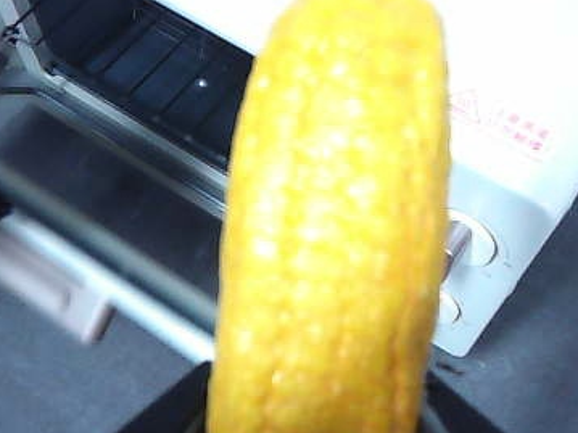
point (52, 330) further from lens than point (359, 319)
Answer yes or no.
Yes.
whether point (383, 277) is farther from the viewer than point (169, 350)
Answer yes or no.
No.
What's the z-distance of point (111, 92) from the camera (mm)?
510 mm.
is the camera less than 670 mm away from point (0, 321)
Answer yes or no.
Yes.
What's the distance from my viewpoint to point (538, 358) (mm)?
455 mm.
